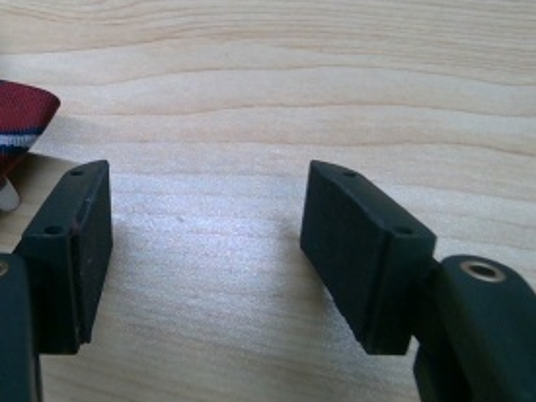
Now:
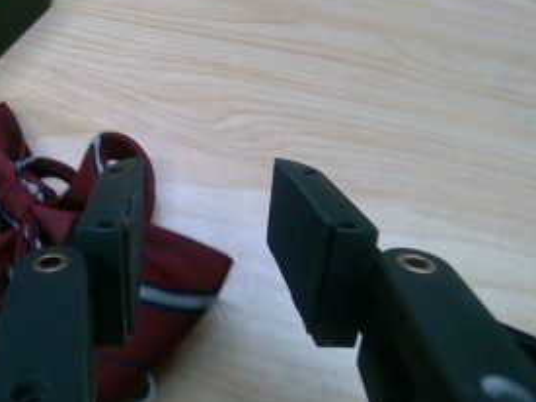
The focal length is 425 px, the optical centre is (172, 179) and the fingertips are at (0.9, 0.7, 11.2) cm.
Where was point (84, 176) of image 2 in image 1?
out of view
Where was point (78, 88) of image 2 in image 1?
out of view
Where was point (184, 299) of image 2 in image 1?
out of view
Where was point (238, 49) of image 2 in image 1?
out of view
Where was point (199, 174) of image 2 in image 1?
[39, 42]
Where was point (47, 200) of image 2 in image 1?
out of view
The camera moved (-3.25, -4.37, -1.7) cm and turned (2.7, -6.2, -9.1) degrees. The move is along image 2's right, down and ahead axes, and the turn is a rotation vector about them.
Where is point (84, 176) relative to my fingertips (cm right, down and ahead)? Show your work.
In image 1: out of view, so can't triangulate
Depth by eye: about 13.0 cm
Right of the camera = (x - centre x) * depth / focal length = (84 - 172) * 13.0 / 425 = -2.7 cm
Down from the camera = (y - centre y) * depth / focal length = (176 - 179) * 13.0 / 425 = -0.1 cm
Offset = (right, down, depth) - fingertips = (-2.7, -0.1, 13.0) - (0.9, 0.7, 11.2) = (-3.6, -0.8, 1.8) cm
Between the fingers? no
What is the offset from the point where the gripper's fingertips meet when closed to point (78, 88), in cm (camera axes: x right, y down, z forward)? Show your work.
In image 1: out of view, so can't triangulate
Depth by eye: about 19.5 cm
Right of the camera = (x - centre x) * depth / focal length = (78 - 172) * 19.5 / 425 = -4.3 cm
Down from the camera = (y - centre y) * depth / focal length = (88 - 179) * 19.5 / 425 = -4.2 cm
Offset = (right, down, depth) - fingertips = (-4.3, -4.2, 19.5) - (0.9, 0.7, 11.2) = (-5.2, -4.9, 8.3) cm
Between the fingers? no
